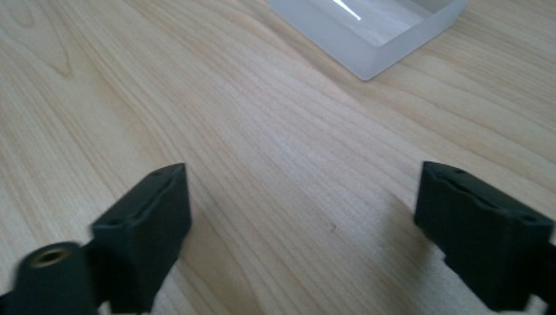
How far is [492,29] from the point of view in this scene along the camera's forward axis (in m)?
0.153

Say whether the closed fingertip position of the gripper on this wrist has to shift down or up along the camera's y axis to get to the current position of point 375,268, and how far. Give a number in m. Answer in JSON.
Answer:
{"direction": "down", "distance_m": 0.030}

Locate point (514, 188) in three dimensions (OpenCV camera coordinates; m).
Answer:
(0.090, 0.012, 0.107)

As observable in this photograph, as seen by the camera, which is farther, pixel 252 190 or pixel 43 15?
pixel 43 15

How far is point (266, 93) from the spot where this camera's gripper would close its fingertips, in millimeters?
42

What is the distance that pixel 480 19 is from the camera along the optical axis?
6.18 inches

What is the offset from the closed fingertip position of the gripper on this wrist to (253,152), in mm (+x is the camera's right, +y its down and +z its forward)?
(-18, -8, 3)

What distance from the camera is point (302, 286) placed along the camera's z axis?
0.091 m

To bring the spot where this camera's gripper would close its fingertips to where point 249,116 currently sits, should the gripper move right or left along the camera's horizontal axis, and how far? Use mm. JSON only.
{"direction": "left", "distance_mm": 21}

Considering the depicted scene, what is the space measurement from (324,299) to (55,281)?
0.230ft

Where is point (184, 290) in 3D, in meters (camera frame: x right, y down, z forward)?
(-0.030, 0.042, 0.090)

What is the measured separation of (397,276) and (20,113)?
0.544 ft

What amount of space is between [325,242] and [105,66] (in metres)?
0.131

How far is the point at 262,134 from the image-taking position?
11.9 centimetres

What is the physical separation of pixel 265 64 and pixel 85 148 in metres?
0.087

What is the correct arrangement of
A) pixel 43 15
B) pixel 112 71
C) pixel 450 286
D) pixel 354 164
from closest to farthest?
pixel 450 286, pixel 354 164, pixel 112 71, pixel 43 15

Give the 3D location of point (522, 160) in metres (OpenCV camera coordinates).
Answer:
(0.098, 0.001, 0.113)

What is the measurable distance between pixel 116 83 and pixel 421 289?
15.0 centimetres

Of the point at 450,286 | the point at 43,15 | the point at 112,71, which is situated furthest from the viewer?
the point at 43,15

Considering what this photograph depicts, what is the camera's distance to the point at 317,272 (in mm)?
93

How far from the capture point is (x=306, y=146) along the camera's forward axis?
4.59 inches

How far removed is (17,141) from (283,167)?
0.111 meters

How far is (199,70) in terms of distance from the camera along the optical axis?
0.138 meters

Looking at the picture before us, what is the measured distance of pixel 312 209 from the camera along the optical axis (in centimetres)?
10.3

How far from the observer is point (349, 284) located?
0.298ft

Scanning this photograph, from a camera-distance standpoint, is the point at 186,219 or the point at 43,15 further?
the point at 43,15
